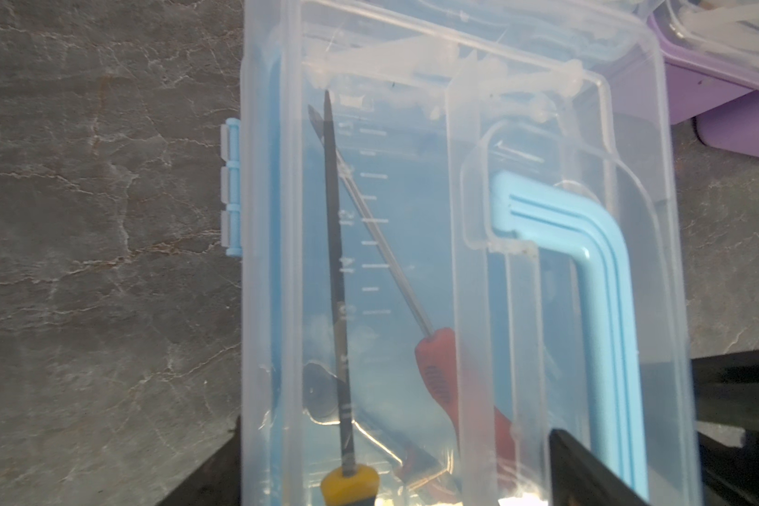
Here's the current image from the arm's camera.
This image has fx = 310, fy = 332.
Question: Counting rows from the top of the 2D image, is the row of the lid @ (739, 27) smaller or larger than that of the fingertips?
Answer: Smaller.

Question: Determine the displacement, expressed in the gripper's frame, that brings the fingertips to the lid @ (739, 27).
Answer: Right 8.5 in, up 5.1 in, forward 6.9 in.

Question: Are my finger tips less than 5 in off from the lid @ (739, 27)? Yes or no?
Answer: No.

